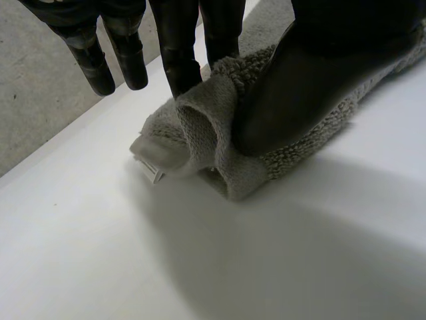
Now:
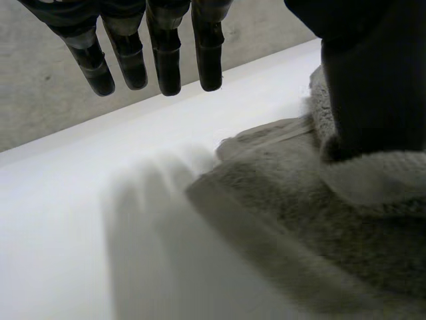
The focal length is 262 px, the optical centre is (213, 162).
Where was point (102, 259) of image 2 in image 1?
[137, 209]
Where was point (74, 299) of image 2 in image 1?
[127, 242]
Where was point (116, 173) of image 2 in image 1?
[118, 150]
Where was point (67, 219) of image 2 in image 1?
[93, 197]
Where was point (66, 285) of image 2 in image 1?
[116, 236]
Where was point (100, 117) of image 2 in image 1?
[77, 118]
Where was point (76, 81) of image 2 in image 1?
[43, 91]
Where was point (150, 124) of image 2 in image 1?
[129, 105]
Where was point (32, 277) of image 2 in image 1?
[85, 243]
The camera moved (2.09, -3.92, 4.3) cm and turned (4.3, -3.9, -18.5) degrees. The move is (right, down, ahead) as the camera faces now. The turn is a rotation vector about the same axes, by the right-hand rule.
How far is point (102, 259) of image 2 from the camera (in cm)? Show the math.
Match in image 1: (137, 209)
Lens distortion: small
Corrected for the turn = (137, 209) rotated by (-4.3, 3.9, 18.5) degrees = (141, 204)
Parallax in y = 204 - 259 = -55 px
Pixels from centre = 204 - 162 = 42 px
Depth = (focal length * move down - pixels from centre * move ahead) / parallax = (262 * (-3.92) - 42 * 4.3) / (-55) = (-1027.04 - 180.6) / (-55) = -1207.64 / (-55) = 22.0 cm
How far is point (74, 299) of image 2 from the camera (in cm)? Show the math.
Match in image 1: (127, 242)
Lens distortion: small
Corrected for the turn = (127, 242) rotated by (-4.3, 3.9, 18.5) degrees = (121, 233)
Parallax in y = 233 - 299 = -66 px
Pixels from centre = 233 - 162 = 71 px
Depth = (focal length * move down - pixels from centre * move ahead) / parallax = (262 * (-3.92) - 71 * 4.3) / (-66) = (-1027.04 - 305.3) / (-66) = -1332.34 / (-66) = 20.2 cm
